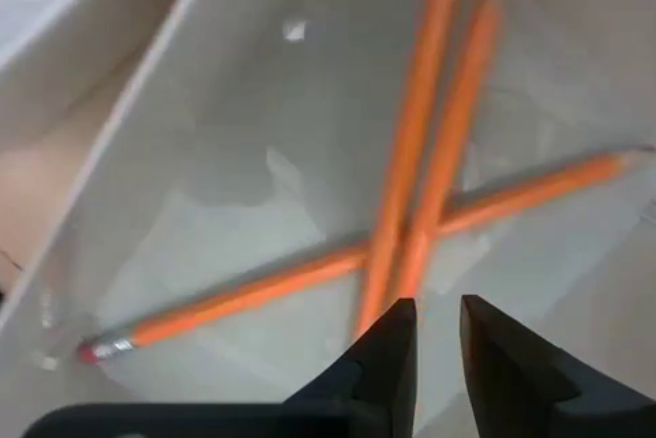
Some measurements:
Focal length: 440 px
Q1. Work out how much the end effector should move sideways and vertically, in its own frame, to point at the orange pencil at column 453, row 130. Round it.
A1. Right: 1 cm and up: 4 cm.

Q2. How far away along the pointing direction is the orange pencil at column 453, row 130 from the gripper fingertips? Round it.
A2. Approx. 4 cm.

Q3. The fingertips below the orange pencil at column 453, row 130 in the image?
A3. Yes.

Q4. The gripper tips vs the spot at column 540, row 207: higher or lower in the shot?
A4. Lower.

